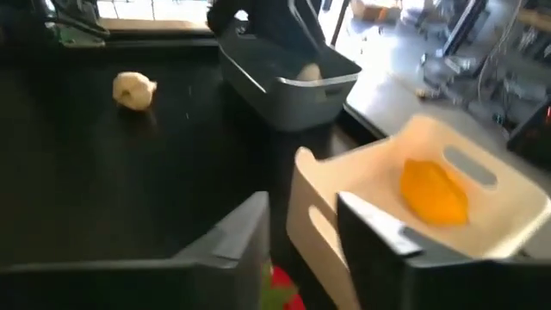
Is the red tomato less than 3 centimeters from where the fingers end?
No
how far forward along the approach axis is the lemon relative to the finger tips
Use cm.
13.9
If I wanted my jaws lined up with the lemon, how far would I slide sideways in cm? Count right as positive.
13.5
